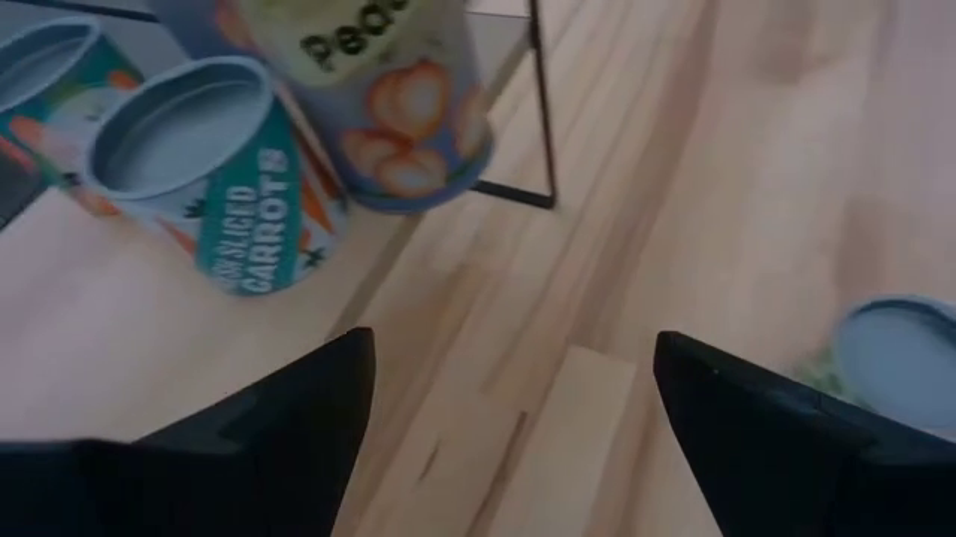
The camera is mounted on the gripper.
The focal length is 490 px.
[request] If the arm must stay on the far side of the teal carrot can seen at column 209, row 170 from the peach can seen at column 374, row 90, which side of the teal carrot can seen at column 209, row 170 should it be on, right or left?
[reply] left
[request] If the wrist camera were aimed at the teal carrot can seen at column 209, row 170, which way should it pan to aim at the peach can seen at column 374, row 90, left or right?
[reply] right
